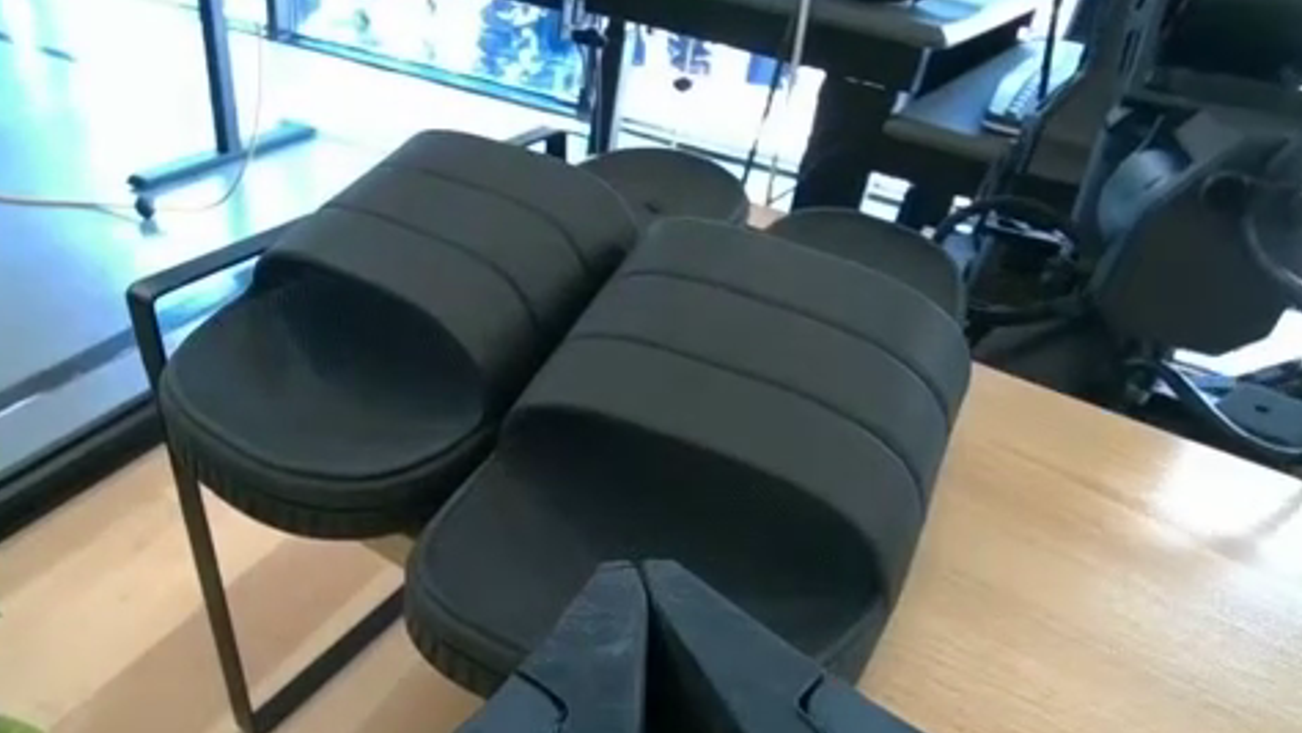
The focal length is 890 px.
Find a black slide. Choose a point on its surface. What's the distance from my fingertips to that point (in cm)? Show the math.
Where the fingertips would meet: at (621, 611), depth ≈ 11.0 cm
Black slide: at (723, 437), depth ≈ 18.5 cm
Forward = object depth - fingertip depth = 18.5 - 11.0 = 7.5 cm
Right of the fingertips ≈ 2.8 cm
Down from the fingertips ≈ -2.3 cm
Total distance = √(forward² + right² + down²) = √(7.5² + 2.8² + (-2.3)²) = 8.3 cm
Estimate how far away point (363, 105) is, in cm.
331.5
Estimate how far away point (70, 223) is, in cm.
285.2
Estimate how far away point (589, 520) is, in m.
0.187
